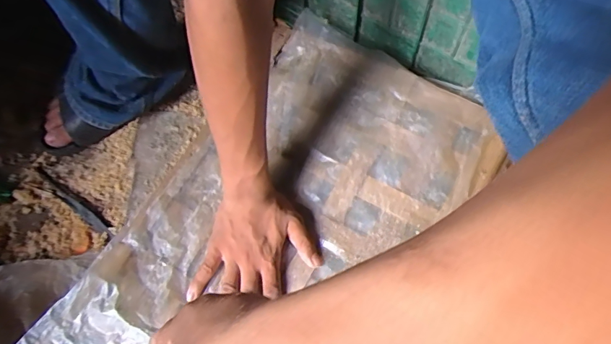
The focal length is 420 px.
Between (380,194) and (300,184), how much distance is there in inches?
3.98

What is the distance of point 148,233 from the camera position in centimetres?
50.5

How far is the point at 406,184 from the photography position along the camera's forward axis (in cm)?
51.7

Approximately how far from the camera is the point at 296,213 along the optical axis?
48.8cm

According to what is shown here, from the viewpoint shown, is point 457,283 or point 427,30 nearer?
point 457,283

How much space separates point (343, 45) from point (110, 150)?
1.245ft

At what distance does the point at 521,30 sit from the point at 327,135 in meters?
0.30

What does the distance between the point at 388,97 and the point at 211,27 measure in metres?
0.32

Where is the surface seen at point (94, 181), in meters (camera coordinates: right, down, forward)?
(-0.312, 0.013, 0.617)

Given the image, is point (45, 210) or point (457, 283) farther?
point (45, 210)

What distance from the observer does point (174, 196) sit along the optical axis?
525 mm

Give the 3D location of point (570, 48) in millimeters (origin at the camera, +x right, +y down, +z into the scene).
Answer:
(134, -62, 211)

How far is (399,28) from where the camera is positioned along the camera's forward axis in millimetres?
575

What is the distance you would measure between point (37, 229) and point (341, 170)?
44.1 centimetres

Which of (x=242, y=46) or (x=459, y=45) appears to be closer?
(x=242, y=46)

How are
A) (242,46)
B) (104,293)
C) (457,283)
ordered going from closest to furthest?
(457,283) < (242,46) < (104,293)

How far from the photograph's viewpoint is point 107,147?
0.63m

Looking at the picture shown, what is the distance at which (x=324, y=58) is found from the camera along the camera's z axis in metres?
0.59

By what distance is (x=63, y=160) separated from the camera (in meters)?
0.63

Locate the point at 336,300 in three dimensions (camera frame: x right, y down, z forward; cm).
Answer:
(0.6, 2.7, 8.8)

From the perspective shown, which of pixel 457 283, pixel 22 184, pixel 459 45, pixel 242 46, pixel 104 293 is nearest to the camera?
pixel 457 283

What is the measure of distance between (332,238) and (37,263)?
14.94 inches

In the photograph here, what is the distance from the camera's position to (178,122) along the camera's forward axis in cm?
64.2
